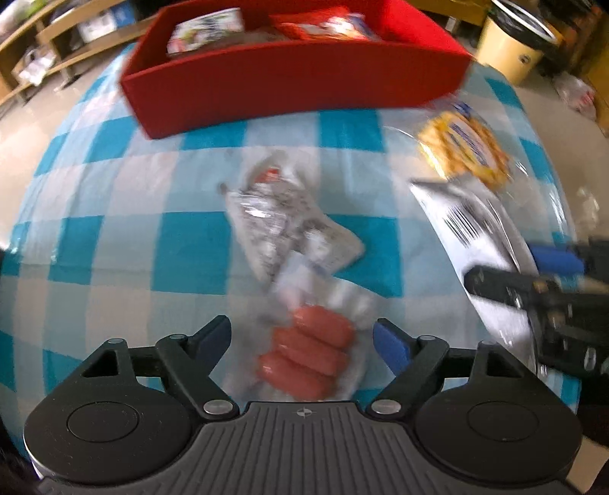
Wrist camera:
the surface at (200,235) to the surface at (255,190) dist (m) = 0.047
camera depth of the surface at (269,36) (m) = 0.234
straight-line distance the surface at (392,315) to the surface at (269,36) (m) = 0.292
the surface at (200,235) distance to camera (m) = 0.177
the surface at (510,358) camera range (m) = 0.073
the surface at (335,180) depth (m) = 0.193
